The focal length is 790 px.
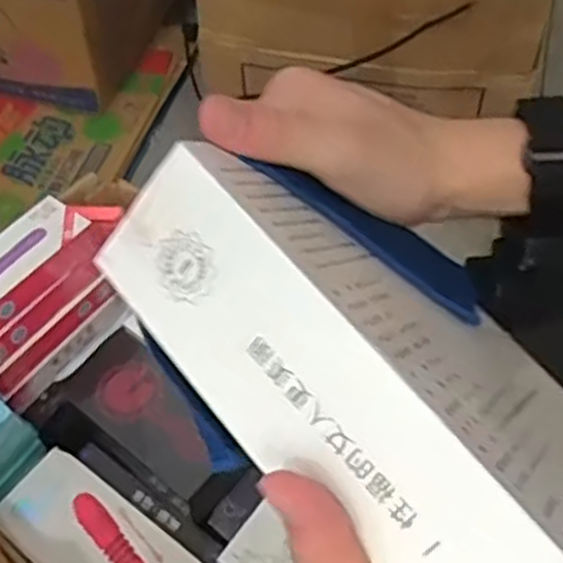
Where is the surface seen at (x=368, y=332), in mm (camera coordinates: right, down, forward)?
(28, 16, 261)

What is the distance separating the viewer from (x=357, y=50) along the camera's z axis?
38.52 inches

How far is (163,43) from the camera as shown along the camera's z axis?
1.39 meters

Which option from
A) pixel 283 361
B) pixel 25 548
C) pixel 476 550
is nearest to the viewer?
pixel 476 550

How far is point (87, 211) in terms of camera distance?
0.89 metres

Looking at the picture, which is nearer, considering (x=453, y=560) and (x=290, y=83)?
(x=453, y=560)

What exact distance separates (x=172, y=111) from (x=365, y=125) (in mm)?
1081

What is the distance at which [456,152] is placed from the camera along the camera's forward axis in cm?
34.1

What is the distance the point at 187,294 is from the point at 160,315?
0.57 inches

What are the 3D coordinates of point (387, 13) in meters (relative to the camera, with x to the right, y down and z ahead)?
(0.126, -0.317, 0.926)

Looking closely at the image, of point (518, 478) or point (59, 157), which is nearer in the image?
point (518, 478)

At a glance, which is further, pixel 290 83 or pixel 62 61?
pixel 62 61

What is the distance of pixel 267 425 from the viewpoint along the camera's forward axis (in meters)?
0.27

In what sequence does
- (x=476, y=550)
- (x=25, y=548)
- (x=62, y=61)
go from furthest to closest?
(x=62, y=61)
(x=25, y=548)
(x=476, y=550)

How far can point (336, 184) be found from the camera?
0.32 m

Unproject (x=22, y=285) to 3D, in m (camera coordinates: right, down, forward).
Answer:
(-0.278, 0.004, 0.839)

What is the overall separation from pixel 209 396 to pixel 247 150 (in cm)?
9.2

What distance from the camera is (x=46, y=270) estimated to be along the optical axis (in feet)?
2.81

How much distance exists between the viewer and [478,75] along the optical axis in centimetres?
97.0

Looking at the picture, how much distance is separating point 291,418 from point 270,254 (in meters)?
0.06

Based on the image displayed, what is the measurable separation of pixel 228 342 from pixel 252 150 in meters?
0.07

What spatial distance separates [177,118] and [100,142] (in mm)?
143

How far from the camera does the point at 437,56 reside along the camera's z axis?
0.96 m
